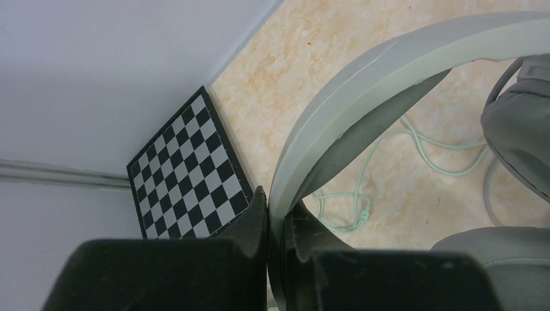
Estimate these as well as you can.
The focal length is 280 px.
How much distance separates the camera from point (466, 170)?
Estimated at 35.1 centimetres.
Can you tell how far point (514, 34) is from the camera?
7.3 centimetres.
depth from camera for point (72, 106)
Looks like 54.8 centimetres.
